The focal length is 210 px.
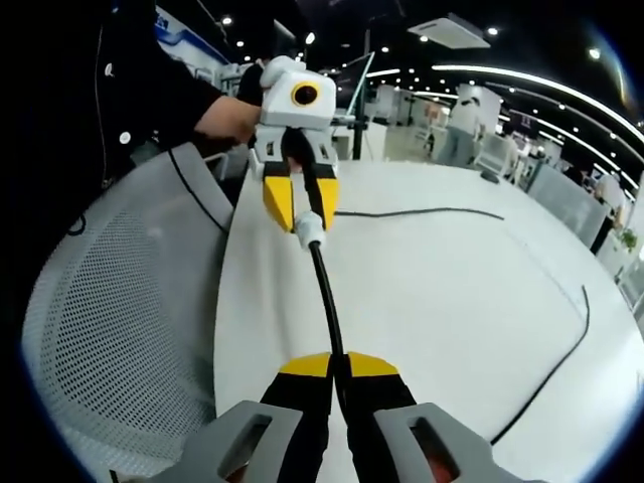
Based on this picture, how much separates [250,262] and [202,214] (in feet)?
0.374

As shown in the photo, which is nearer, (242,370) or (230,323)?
(242,370)

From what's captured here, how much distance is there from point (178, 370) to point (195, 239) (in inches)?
6.87

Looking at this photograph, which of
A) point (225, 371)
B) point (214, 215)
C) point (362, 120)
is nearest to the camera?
point (225, 371)

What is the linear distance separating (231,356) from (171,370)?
0.065 meters

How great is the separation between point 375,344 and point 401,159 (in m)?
3.510

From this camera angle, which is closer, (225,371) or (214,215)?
(225,371)

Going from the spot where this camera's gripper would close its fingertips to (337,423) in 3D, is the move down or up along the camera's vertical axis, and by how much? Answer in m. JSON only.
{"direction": "down", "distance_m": 0.078}

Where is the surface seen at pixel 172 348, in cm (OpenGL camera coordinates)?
(-15.2, -9.6, -14.7)

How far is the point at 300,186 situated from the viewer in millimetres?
471

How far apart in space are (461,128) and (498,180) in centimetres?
249.3

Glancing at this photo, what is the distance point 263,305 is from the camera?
22.0 centimetres

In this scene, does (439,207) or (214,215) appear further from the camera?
(439,207)

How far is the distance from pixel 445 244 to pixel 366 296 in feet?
0.608

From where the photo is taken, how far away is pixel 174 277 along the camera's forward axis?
192 mm

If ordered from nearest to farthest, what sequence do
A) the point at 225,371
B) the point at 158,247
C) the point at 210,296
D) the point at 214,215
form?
the point at 225,371 → the point at 158,247 → the point at 210,296 → the point at 214,215

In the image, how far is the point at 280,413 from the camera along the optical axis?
0.165 ft

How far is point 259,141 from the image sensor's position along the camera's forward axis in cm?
18.3

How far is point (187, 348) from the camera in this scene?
16.4 cm

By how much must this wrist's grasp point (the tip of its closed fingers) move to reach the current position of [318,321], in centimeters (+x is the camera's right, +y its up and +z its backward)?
(-1.6, -1.2, -8.3)

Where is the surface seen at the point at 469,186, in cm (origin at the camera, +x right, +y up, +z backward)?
(46.8, 21.0, -58.3)

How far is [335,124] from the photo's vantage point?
59.8 cm

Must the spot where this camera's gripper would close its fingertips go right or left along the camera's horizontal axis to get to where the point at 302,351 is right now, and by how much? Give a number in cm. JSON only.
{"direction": "left", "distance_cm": 3.0}

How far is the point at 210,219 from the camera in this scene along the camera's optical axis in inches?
11.80

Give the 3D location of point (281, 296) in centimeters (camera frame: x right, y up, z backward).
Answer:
(-5.5, -5.3, -23.1)

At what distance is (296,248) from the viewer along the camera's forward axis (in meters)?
0.299

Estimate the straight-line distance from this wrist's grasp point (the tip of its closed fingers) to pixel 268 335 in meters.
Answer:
0.096
